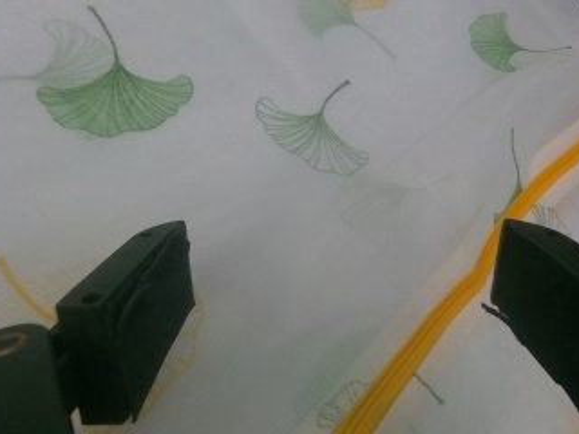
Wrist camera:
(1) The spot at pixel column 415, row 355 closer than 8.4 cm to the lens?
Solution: No
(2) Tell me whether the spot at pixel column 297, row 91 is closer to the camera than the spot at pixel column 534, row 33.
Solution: Yes
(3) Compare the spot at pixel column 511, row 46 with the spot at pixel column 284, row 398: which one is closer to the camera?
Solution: spot at pixel column 284, row 398
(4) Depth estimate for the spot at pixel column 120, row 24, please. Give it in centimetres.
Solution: 16.7
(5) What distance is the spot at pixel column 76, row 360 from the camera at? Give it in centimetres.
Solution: 6.3
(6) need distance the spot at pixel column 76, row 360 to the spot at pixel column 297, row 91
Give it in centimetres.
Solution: 15.3
